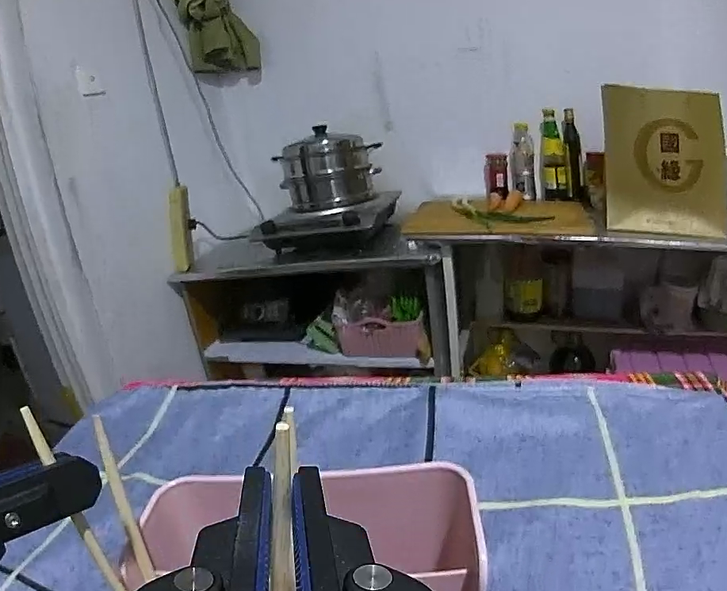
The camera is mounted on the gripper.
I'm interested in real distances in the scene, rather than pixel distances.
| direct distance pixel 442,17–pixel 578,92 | 444 mm |
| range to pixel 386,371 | 1244 mm |
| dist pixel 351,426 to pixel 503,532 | 194 mm |
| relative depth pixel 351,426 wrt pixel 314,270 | -687 mm |
